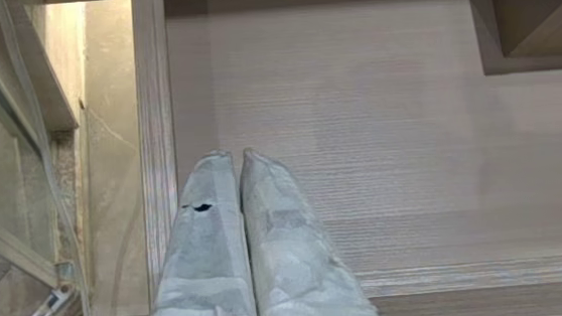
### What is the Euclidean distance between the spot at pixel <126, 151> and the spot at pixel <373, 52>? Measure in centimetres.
33.2 cm

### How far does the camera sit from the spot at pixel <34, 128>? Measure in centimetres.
59.9 cm

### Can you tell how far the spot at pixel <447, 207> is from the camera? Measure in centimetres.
47.8 cm

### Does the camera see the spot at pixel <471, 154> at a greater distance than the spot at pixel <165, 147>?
yes

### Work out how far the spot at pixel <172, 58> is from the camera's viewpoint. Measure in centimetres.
47.9 cm

